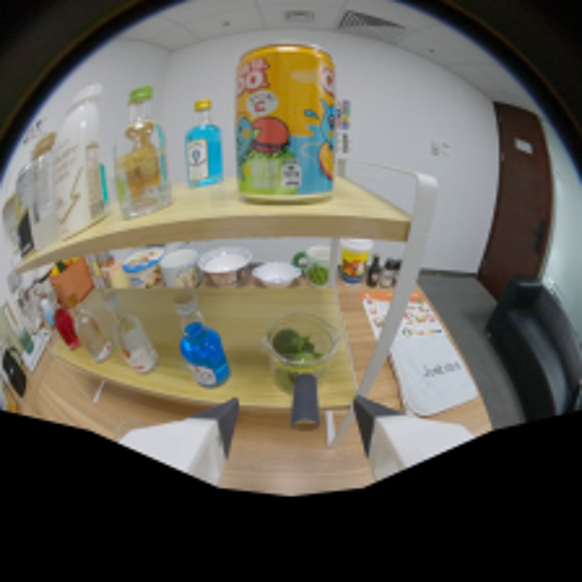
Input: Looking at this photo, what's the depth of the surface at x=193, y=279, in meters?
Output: 0.602 m, roughly.
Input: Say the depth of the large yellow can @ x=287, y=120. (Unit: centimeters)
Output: Its depth is about 7.9 cm.
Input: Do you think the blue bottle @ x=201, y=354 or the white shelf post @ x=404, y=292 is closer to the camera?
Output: Closer: the white shelf post
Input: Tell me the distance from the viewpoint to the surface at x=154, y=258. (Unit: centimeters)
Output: 56.8 cm from the camera.
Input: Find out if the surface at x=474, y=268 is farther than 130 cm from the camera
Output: Yes.
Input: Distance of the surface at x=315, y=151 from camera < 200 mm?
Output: Yes.
